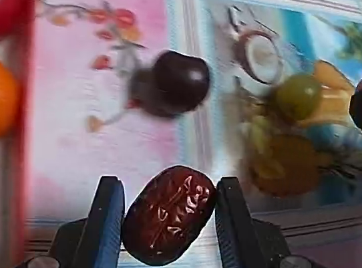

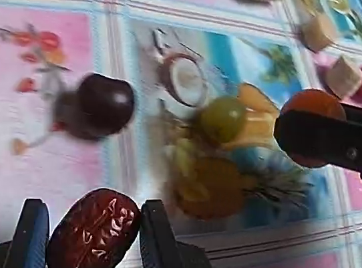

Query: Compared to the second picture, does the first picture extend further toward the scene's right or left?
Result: Left
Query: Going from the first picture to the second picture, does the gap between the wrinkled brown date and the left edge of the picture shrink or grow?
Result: Shrink
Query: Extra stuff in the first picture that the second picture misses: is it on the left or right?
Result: Left
